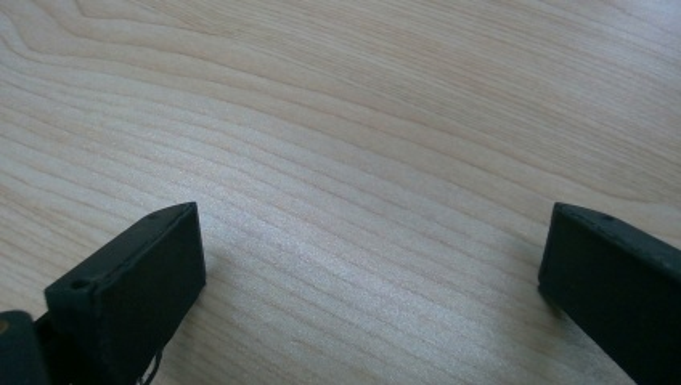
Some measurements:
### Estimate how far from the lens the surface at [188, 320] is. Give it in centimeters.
9.3

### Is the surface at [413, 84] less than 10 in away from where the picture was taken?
Yep.

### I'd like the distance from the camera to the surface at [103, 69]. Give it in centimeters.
13.3

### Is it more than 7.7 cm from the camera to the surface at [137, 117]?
Yep.

